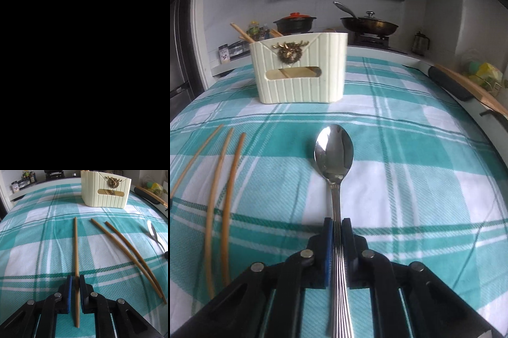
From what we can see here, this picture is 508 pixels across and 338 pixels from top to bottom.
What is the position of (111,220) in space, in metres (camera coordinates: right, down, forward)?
(0.076, -0.092, 0.220)

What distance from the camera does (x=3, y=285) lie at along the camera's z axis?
105mm

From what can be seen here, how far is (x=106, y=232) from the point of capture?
183 millimetres

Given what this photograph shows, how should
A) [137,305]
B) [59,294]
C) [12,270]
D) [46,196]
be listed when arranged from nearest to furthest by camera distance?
[59,294] → [137,305] → [12,270] → [46,196]

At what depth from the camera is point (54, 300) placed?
6.3 cm

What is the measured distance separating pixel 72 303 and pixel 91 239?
123 millimetres

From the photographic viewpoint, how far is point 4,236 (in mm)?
185

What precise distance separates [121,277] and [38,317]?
125mm

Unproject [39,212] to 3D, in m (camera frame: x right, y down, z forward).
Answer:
(-0.152, -0.147, 0.251)

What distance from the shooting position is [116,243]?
0.167m

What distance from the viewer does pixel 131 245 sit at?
0.538ft

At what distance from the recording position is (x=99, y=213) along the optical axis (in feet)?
0.784

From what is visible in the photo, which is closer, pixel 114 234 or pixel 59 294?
pixel 59 294

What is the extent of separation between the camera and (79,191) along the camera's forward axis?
0.381 metres

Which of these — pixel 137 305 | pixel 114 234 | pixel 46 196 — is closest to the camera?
pixel 137 305

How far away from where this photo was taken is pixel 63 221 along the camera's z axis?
212 mm

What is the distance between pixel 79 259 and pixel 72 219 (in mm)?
124

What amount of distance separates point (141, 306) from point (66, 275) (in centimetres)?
13.5

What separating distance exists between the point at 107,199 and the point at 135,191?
518 millimetres

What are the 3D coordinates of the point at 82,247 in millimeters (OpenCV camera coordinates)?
(-2, -11, 162)

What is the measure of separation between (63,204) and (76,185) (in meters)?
0.363

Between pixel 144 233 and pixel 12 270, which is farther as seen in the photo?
pixel 144 233

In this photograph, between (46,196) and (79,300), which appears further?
(46,196)
